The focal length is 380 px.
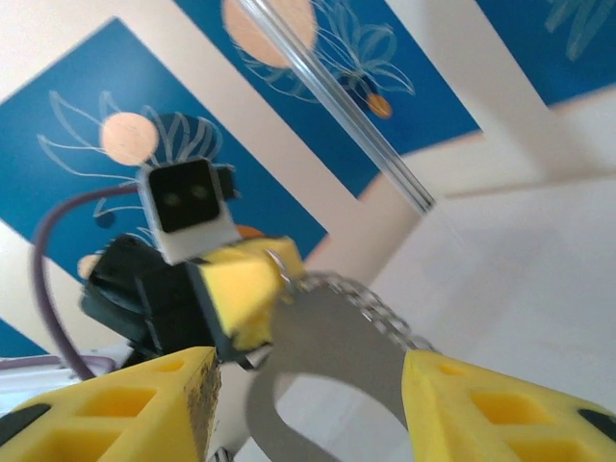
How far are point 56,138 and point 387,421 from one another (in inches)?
28.92

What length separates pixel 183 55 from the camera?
2.521 feet

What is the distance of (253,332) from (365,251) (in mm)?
742

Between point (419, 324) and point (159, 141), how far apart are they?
0.596 metres

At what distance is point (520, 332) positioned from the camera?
467 mm

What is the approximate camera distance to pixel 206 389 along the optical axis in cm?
8.6

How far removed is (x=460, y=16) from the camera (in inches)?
21.23

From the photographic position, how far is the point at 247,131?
81.3 centimetres

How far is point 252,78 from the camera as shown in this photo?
2.685 feet

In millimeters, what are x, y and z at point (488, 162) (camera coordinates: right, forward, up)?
(349, 719, 132)

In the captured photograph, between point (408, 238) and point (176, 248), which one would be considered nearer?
point (176, 248)

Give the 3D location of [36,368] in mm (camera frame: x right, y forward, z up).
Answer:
(-245, 340, -124)

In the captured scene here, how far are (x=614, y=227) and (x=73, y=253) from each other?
855 mm

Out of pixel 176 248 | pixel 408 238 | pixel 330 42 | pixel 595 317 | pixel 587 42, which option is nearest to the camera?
pixel 176 248

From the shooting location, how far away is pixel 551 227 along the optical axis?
56.1 cm

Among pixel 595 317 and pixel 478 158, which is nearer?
pixel 595 317

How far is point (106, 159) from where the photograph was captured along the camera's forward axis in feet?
2.346
